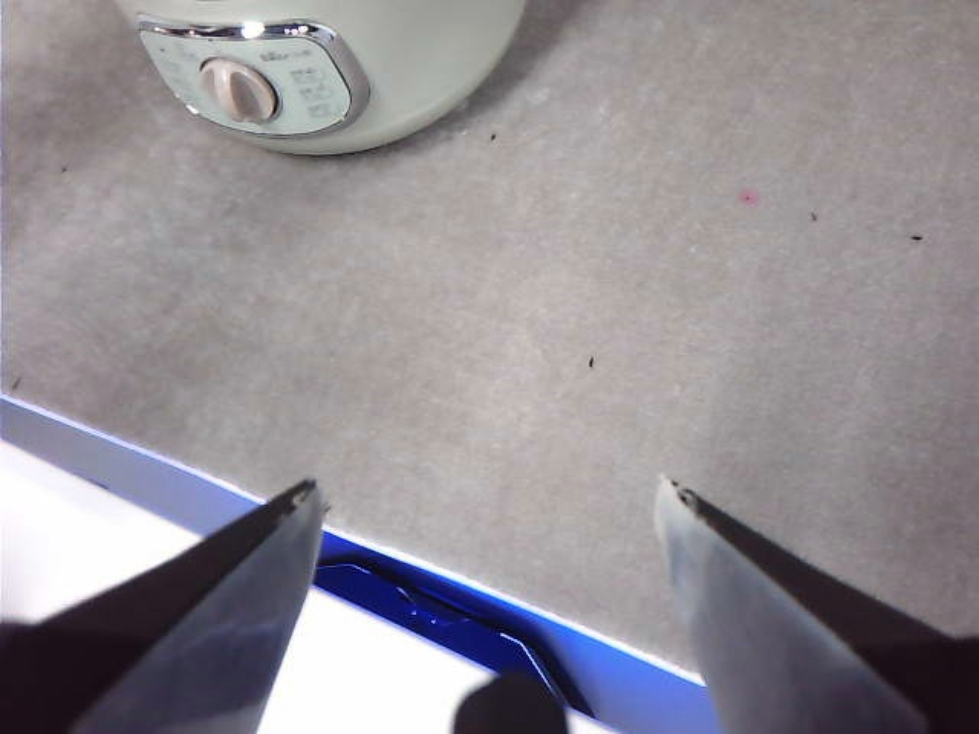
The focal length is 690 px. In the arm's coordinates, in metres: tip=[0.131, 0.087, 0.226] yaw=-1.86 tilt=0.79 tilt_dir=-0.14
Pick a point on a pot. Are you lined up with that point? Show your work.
Pot: at (430, 78)
Where the gripper would land if it went straight down: (559, 598)
Gap right in the picture ~ -0.062 m
Gap up in the picture ~ 0.267 m
Picture right, in the arm's axes = (cos(yaw), sin(yaw)) = (cos(-1.86), sin(-1.86)) = (-0.285, -0.958)
Picture up, in the arm's axes = (-sin(yaw), cos(yaw)) = (0.958, -0.285)
Move = gap right * picture right + gap up * picture up = -0.062 * (-0.285, -0.958) + 0.267 * (0.958, -0.285) = (0.273, -0.017) m
Target = tip + move = (0.131, 0.087) + (0.273, -0.017) = (0.404, 0.070) m
Distance to move = sqrt(0.273**2 + (-0.017)**2) = 0.274 m
Lined up (within 0.02 m)? 0.274 >= 0.02, so no
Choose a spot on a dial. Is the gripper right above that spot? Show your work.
Dial: at (239, 90)
Where the gripper would land if it went straight down: (559, 598)
Gap right in the picture ~ -0.150 m
Gap up in the picture ~ 0.235 m
Picture right, in the arm's axes = (cos(yaw), sin(yaw)) = (cos(-1.86), sin(-1.86)) = (-0.285, -0.958)
Picture up, in the arm's axes = (-sin(yaw), cos(yaw)) = (0.958, -0.285)
Move = gap right * picture right + gap up * picture up = -0.150 * (-0.285, -0.958) + 0.235 * (0.958, -0.285) = (0.268, 0.077) m
Target = tip + move = (0.131, 0.087) + (0.268, 0.077) = (0.399, 0.164) m
Distance to move = sqrt(0.268**2 + 0.077**2) = 0.279 m
Lined up (within 0.02 m)? 0.279 >= 0.02, so no
